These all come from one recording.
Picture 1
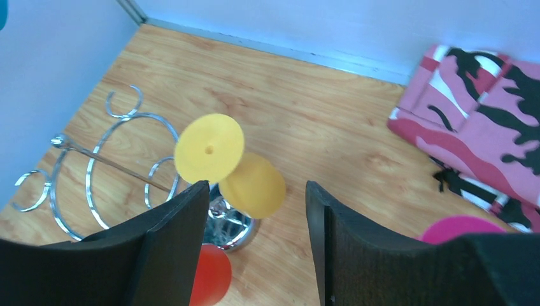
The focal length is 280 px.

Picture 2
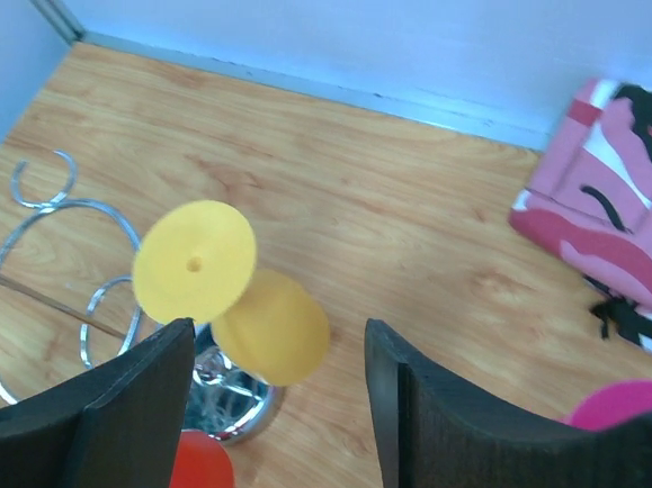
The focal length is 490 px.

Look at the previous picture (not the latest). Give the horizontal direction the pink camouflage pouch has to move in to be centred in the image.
left

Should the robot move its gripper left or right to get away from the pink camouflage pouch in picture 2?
left

